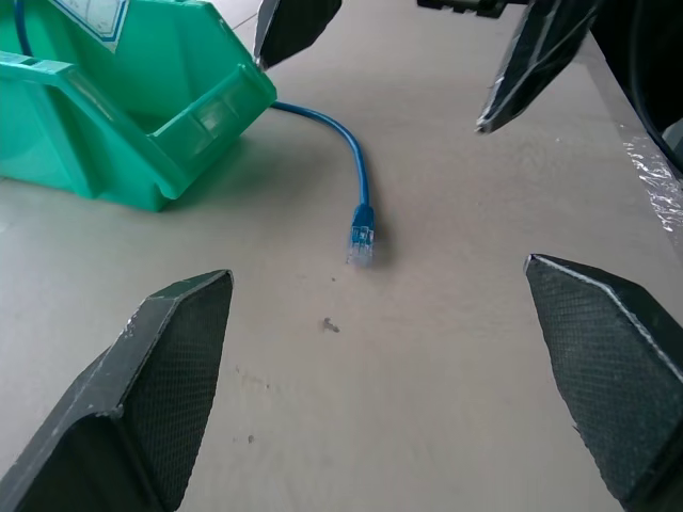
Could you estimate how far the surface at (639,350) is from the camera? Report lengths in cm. 6.4
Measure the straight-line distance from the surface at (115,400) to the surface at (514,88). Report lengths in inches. 4.4
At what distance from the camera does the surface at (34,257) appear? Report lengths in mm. 200
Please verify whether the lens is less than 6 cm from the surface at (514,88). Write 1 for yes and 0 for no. 0
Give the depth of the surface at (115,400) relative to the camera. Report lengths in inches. 2.2
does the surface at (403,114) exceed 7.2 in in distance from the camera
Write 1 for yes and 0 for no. 1
